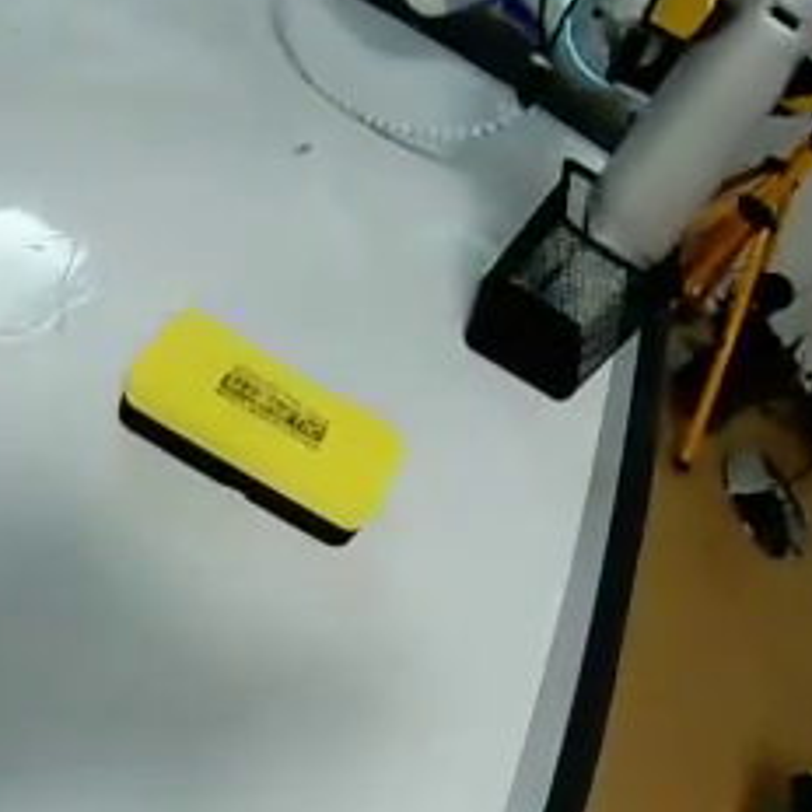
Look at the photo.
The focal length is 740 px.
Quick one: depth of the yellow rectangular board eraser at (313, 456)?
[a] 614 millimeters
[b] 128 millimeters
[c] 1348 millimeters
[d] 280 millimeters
[d]

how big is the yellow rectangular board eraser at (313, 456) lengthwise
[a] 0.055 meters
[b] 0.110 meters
[b]

